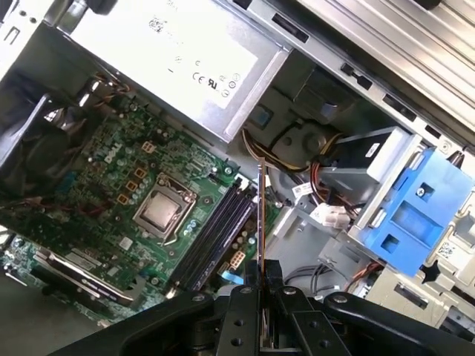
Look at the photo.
> If I want to set a napkin beside the blue drive carrier on the side away from the processor socket, which side of the blue drive carrier is that in the image, left or right?
right
> If a caption for this image read 'the blue drive carrier is on the left, the processor socket is on the right', would the caption contain an error?
yes
> If the motherboard at (151, 216) were slid straight up to the top edge of the photo, would it still be in the left half?
yes
> If someone wrongly assumed the processor socket and the blue drive carrier were equally far from the camera, would they underestimate or overestimate how big the processor socket is compared with the blue drive carrier?
underestimate
